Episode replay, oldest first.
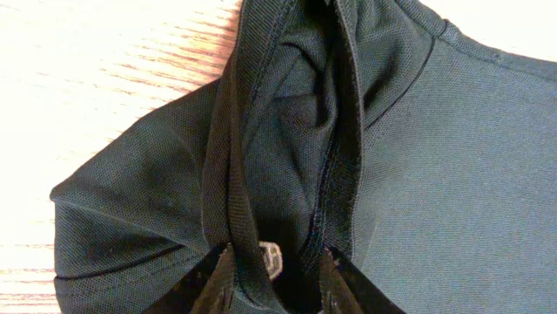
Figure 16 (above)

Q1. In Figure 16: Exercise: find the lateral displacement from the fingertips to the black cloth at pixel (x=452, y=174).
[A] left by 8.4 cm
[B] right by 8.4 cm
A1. B

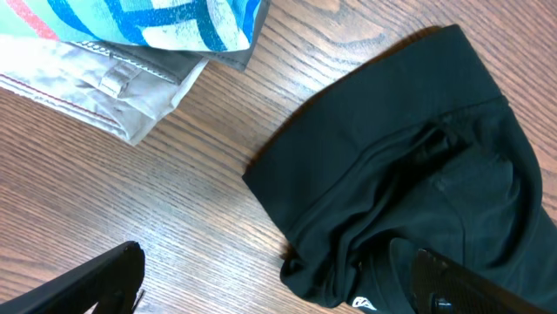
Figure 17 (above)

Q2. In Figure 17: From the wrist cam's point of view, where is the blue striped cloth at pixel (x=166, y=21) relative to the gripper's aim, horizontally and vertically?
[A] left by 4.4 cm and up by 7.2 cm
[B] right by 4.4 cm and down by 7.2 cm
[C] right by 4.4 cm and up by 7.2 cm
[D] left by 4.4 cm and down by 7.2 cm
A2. A

